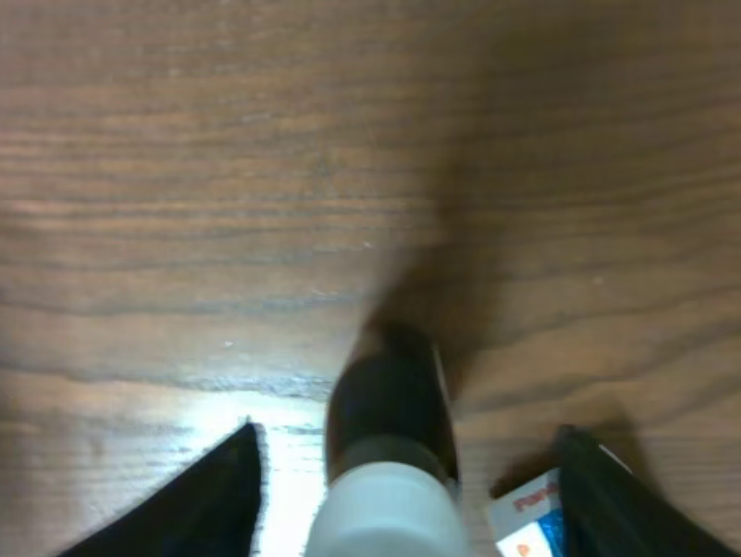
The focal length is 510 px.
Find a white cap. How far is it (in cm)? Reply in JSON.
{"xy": [390, 517], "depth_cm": 8.1}
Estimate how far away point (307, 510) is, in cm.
19.9
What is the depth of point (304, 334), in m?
0.191
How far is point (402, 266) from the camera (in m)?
0.188
